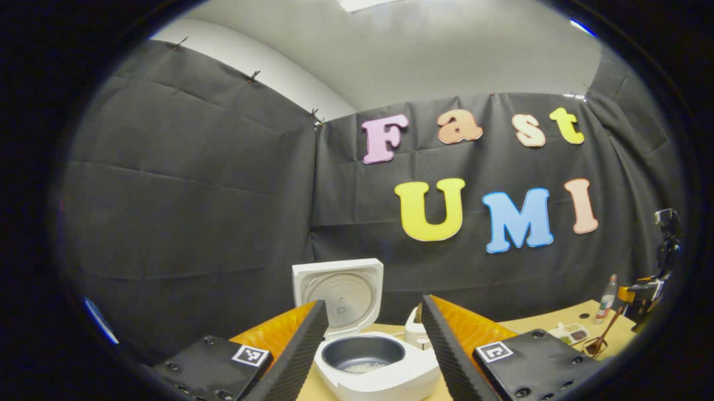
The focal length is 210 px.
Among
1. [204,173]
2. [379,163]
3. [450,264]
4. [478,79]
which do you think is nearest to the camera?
[204,173]

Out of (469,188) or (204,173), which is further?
(469,188)

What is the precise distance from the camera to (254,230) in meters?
0.91

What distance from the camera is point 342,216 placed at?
1.17m

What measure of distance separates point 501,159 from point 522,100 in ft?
1.87

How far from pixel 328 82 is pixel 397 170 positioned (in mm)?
2369

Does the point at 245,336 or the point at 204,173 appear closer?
the point at 245,336

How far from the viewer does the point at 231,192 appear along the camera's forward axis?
83.6 centimetres

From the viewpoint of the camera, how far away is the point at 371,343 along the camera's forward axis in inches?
19.30

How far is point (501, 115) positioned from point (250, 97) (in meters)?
1.46

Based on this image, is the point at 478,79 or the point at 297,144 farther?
the point at 478,79

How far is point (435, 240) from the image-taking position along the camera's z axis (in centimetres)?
91.8

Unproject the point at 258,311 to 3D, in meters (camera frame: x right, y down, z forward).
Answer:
(-0.478, 0.582, 0.778)

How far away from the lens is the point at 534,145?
2.547 ft

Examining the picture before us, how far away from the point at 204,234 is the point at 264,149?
603 mm

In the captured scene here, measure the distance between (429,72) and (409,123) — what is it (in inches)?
66.76

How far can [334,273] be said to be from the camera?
0.51 meters

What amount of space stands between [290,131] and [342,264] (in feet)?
3.60

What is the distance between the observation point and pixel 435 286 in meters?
0.85

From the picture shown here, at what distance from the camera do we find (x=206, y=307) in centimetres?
57.0

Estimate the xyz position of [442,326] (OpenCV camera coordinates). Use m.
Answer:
(0.047, 0.080, 0.090)

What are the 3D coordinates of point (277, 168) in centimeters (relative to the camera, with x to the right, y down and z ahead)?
(-45.1, -21.1, 111.4)

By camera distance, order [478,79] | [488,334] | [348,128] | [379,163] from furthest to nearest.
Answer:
[478,79] → [348,128] → [379,163] → [488,334]
